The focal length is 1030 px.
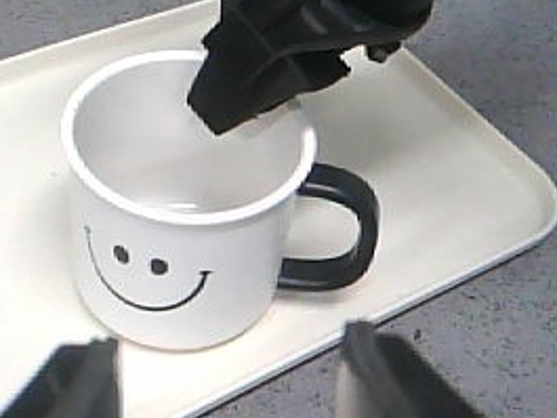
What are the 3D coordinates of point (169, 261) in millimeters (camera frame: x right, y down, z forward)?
(-39, 19, 369)

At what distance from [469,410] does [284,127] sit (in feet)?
1.015

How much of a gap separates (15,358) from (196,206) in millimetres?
105

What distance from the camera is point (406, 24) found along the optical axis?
361 mm

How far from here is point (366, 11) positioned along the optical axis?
351 mm

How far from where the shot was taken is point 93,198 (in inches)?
14.22

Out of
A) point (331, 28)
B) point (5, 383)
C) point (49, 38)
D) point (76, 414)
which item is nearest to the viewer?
point (76, 414)

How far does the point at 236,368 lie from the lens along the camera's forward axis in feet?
1.359

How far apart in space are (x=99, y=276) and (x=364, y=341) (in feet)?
0.957

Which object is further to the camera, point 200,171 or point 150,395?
point 200,171

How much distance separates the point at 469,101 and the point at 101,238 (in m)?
0.254

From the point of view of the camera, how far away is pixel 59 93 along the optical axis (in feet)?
1.683

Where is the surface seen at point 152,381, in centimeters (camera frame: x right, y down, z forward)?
(-4.9, 6.7, 40.5)

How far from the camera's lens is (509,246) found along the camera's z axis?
1.534 feet

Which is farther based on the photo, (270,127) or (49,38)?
(49,38)

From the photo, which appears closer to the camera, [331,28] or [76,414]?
[76,414]

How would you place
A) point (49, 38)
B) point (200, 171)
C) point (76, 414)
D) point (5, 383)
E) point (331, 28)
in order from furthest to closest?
point (49, 38) > point (200, 171) > point (5, 383) > point (331, 28) > point (76, 414)

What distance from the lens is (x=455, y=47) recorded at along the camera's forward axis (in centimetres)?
58.7

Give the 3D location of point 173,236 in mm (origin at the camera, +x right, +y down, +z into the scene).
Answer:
(-36, 9, 356)

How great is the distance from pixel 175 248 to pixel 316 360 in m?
0.096

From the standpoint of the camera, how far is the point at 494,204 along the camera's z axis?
0.500 m

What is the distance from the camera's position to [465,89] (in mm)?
562

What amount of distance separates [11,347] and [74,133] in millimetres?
95
